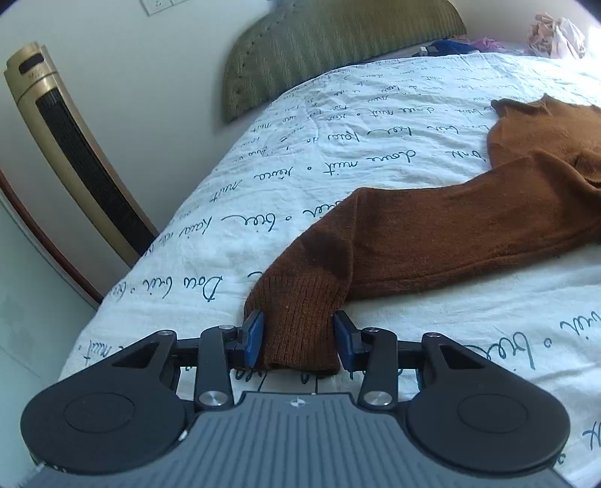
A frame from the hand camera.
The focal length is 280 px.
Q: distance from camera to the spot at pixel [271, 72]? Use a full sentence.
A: The spot at pixel [271, 72] is at a depth of 84.0 cm.
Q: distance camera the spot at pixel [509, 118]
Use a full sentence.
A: Relative to the camera, the spot at pixel [509, 118] sits at a depth of 24.2 cm.
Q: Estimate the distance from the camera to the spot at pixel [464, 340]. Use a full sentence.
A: The distance from the camera to the spot at pixel [464, 340] is 12.0 cm.
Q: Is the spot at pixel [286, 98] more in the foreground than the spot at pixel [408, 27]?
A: yes
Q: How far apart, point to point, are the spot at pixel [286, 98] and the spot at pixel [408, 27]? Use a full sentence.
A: The spot at pixel [408, 27] lies at a distance from the spot at pixel [286, 98] of about 118.5 cm.
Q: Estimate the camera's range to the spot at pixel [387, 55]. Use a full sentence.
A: The camera's distance to the spot at pixel [387, 55] comes out to 105.1 cm.
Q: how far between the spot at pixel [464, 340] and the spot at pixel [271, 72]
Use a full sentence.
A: The distance of the spot at pixel [464, 340] from the spot at pixel [271, 72] is about 100.3 cm.
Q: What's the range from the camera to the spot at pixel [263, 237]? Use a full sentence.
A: The camera sees the spot at pixel [263, 237] at a depth of 22.4 cm.
